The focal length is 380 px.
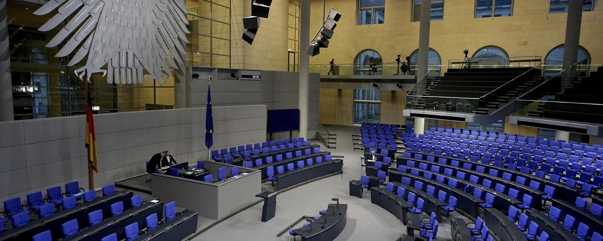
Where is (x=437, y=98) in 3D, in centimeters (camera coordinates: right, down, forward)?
(708, -114, 1988)

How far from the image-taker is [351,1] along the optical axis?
30484mm

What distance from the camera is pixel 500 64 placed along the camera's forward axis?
80.0 feet

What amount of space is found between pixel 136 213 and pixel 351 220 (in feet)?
19.1

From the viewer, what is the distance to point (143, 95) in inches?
663

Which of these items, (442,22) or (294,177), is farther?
(442,22)

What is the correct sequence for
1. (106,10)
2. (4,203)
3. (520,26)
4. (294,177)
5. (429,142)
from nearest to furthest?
(4,203) → (106,10) → (294,177) → (429,142) → (520,26)

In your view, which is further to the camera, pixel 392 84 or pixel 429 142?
pixel 392 84

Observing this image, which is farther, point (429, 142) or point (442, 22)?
point (442, 22)

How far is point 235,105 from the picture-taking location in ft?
64.0

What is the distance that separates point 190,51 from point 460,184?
13.0 m

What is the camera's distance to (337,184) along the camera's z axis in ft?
48.8

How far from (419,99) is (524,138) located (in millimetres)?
5681

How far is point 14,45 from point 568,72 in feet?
76.0

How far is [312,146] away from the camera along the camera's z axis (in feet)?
61.6

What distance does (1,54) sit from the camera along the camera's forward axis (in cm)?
1073

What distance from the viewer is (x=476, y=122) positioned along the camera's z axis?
1816cm

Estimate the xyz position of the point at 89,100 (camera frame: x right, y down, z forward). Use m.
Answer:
(-5.91, -0.57, 10.63)

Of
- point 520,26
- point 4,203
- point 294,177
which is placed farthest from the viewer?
point 520,26

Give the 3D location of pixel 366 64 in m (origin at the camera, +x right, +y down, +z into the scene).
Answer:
(4.50, -3.91, 26.44)

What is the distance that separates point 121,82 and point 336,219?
1012 cm

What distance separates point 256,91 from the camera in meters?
21.0

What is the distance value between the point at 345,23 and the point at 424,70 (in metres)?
9.42
